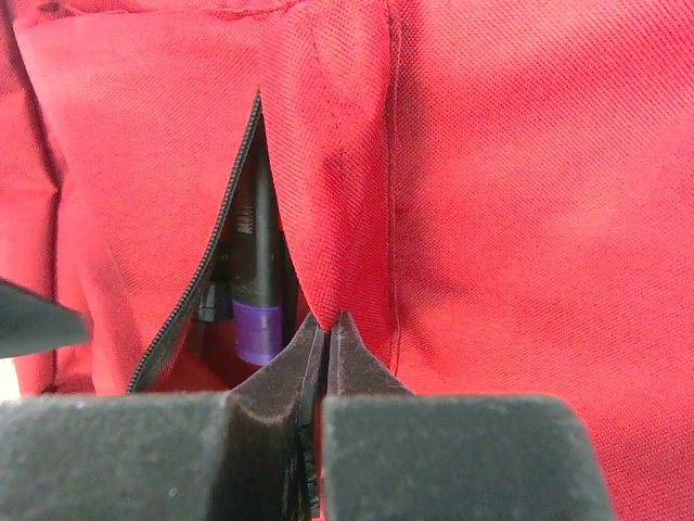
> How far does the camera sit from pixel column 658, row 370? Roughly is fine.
148 mm
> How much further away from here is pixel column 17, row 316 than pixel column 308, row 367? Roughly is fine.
61 mm
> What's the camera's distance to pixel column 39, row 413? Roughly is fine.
34 mm
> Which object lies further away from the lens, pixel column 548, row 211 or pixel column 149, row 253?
Pixel column 149, row 253
